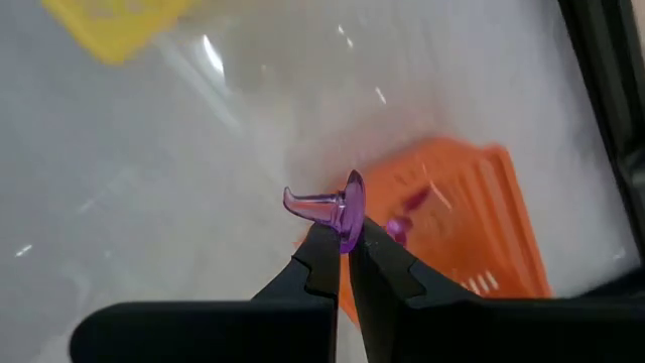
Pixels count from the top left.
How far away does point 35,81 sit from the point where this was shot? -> around 18 centimetres
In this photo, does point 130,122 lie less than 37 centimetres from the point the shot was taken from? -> yes
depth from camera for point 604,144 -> around 22 centimetres
